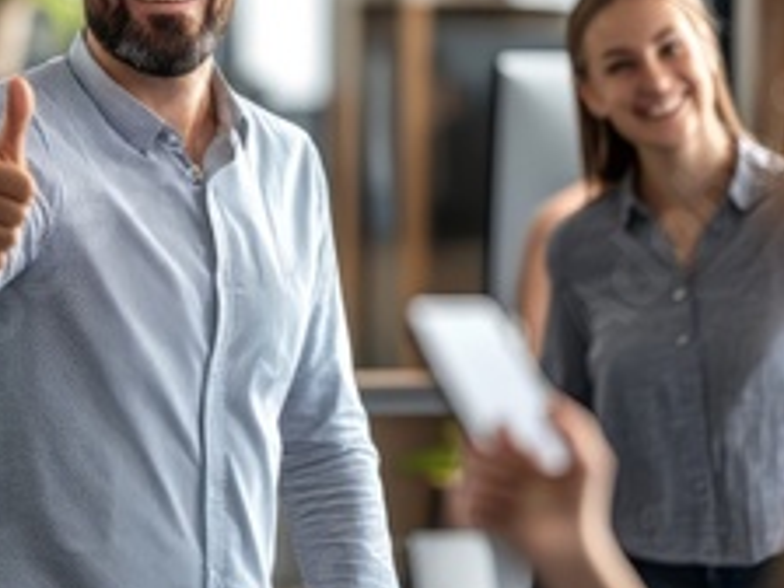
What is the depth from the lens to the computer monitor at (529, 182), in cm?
402.3
